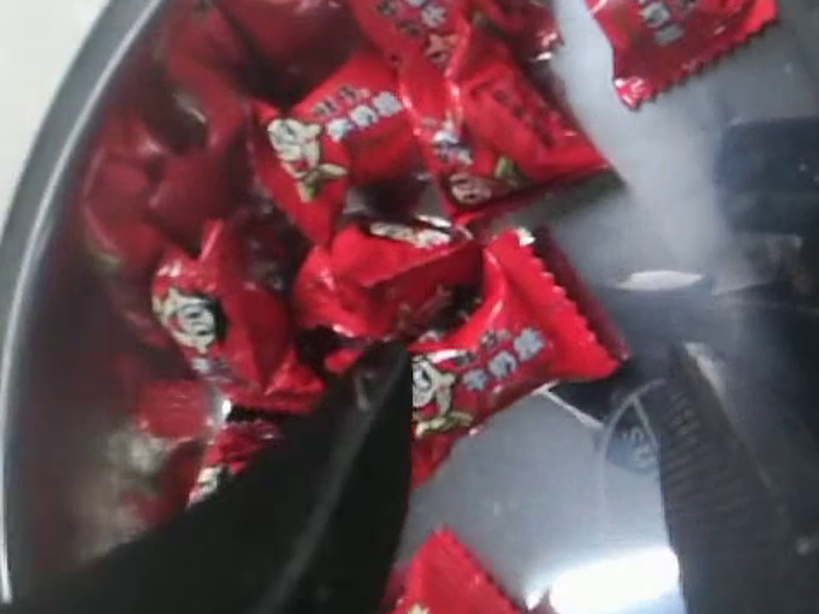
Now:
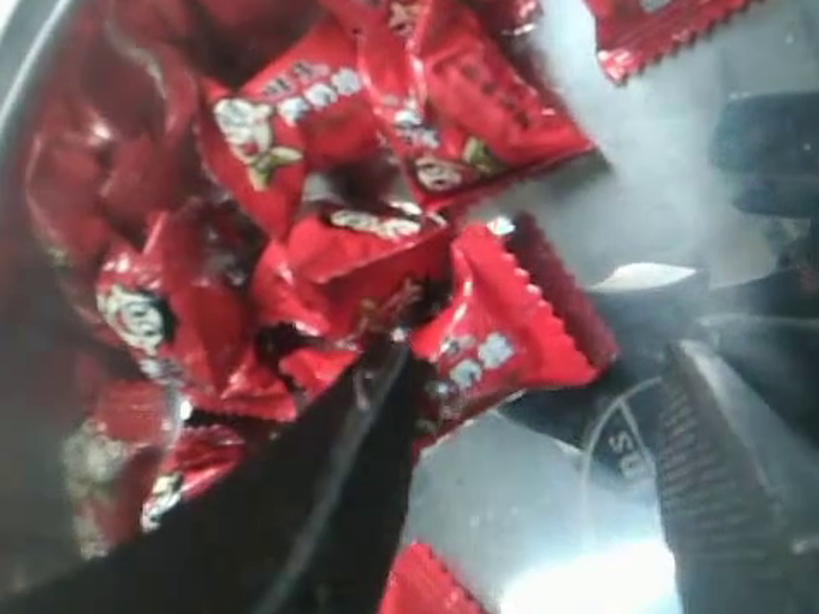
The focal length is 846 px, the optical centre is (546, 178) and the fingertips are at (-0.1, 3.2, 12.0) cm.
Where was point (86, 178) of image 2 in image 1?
[136, 190]
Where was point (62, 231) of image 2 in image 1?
[117, 240]
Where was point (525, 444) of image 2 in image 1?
[547, 435]
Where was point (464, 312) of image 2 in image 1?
[500, 309]
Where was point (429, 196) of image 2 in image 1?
[459, 210]
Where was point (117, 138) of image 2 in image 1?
[166, 153]
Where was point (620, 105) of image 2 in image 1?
[634, 128]
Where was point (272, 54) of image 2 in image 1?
[319, 78]
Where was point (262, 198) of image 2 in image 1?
[309, 210]
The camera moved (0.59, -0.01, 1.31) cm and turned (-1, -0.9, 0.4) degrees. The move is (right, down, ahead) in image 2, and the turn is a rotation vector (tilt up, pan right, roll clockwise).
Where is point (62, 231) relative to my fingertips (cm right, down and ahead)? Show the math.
Same point in image 1: (117, 240)
Lens distortion: small
Corrected for the turn = (117, 240) rotated by (1, 0.9, -0.4) degrees = (134, 228)
Shift in x = 134 - 62 = 72 px
Pixels from centre = 134 - 546 = -412 px
Depth = (focal length * move right - pixels from centre * move ahead) / shift = (846 * 0.59 - (-412) * 1.31) / 72 = (499.14 - (-539.72)) / 72 = 1038.86 / 72 = 14.4 cm
Right of the camera = (x - centre x) * depth / focal length = (62 - 546) * 14.4 / 846 = -8.2 cm
Down from the camera = (y - centre y) * depth / focal length = (231 - 178) * 14.4 / 846 = 0.9 cm
From the fingertips = (right, down, depth) - fingertips = (-8.2, 0.9, 14.4) - (-0.1, 3.2, 12.0) = (-8.1, -2.3, 2.4) cm
Between the fingers? no
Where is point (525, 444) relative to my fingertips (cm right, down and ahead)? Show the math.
Same point in image 1: (547, 435)
Lens distortion: small
Corrected for the turn = (547, 435) rotated by (1, 0.9, -0.4) degrees = (562, 419)
Shift in x = 562 - 525 = 37 px
Pixels from centre = 562 - 546 = 16 px
Depth = (focal length * move right - pixels from centre * move ahead) / shift = (846 * 0.59 - 16 * 1.31) / 37 = (499.14 - 20.96) / 37 = 478.18 / 37 = 12.9 cm
Right of the camera = (x - centre x) * depth / focal length = (525 - 546) * 12.9 / 846 = -0.3 cm
Down from the camera = (y - centre y) * depth / focal length = (444 - 178) * 12.9 / 846 = 4.1 cm
From the fingertips = (right, down, depth) - fingertips = (-0.3, 4.1, 12.9) - (-0.1, 3.2, 12.0) = (-0.2, 0.9, 0.9) cm
Between the fingers? maybe
